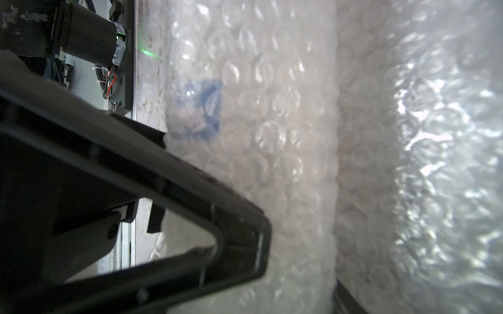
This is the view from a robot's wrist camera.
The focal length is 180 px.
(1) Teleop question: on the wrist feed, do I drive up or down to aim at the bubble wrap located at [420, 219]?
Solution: Up.
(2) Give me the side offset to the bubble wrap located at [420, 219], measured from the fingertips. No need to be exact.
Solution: From here, 7 centimeters right.
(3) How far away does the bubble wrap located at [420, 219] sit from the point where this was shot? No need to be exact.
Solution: 8 centimeters, roughly.
